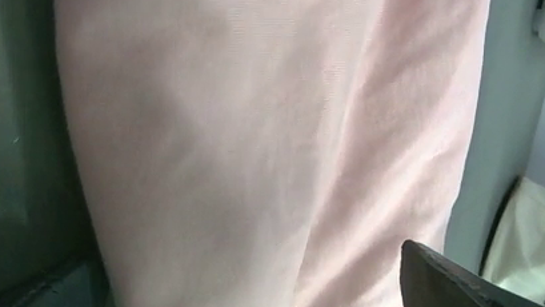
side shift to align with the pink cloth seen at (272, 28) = 0.6cm right
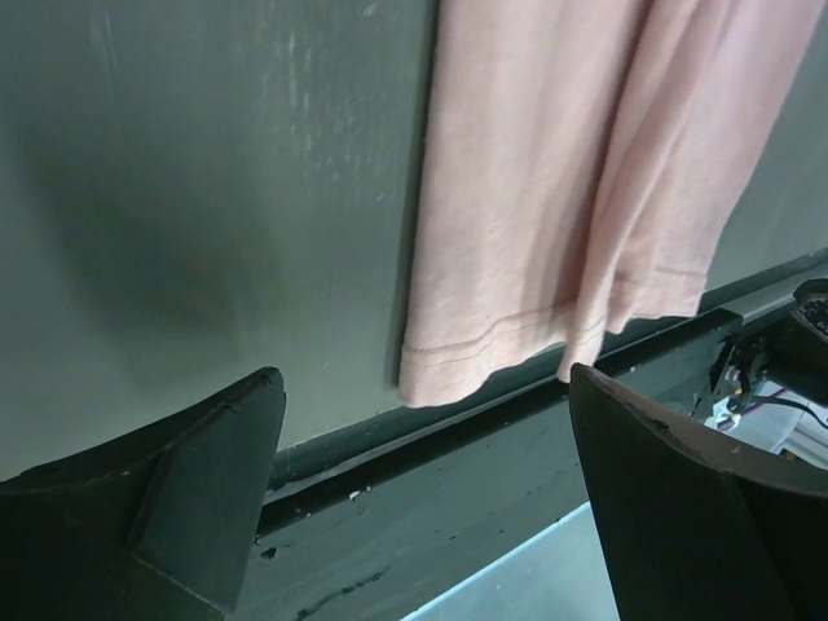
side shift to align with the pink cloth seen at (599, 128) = 6.7cm right
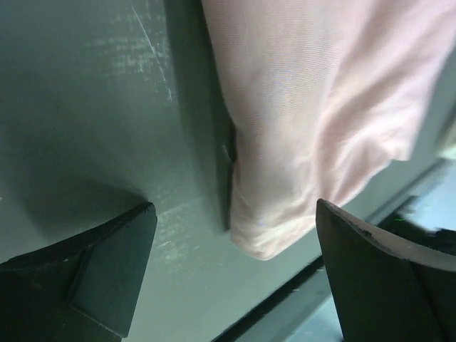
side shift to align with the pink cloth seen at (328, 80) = 4.5cm right
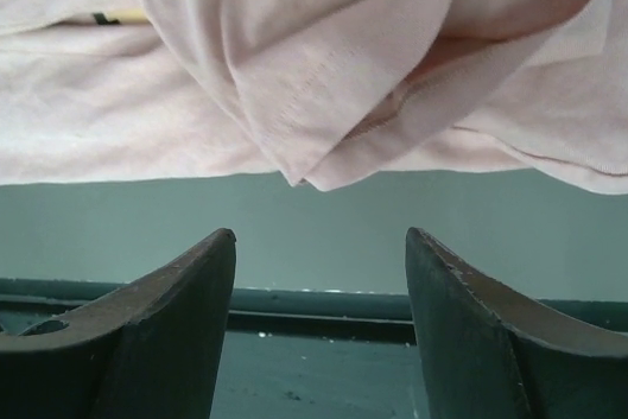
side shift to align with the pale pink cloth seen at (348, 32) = 1.0cm right
